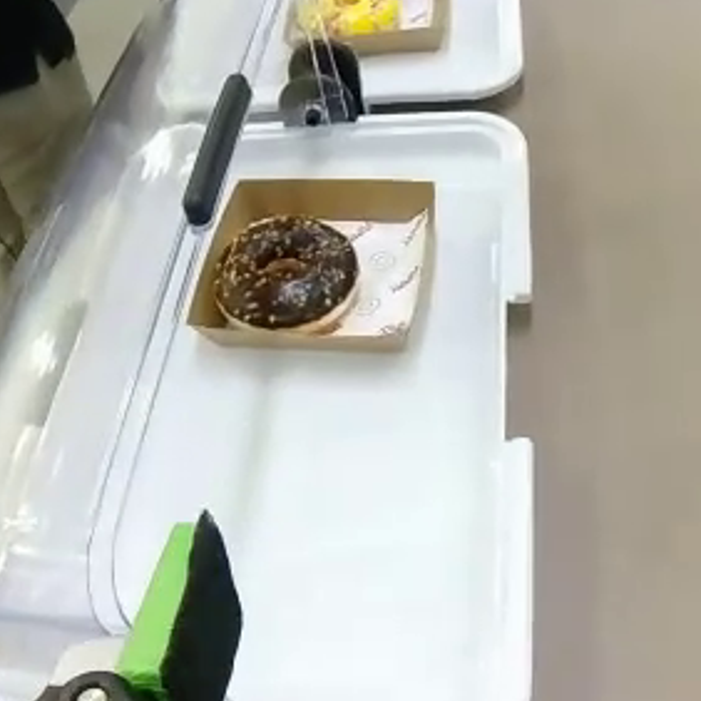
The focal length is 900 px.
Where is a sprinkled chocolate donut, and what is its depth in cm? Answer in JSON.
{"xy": [289, 269], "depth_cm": 57.2}
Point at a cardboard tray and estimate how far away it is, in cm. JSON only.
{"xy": [339, 200], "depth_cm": 62.1}
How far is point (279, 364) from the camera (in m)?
0.55
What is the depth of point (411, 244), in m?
0.60
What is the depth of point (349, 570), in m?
0.45
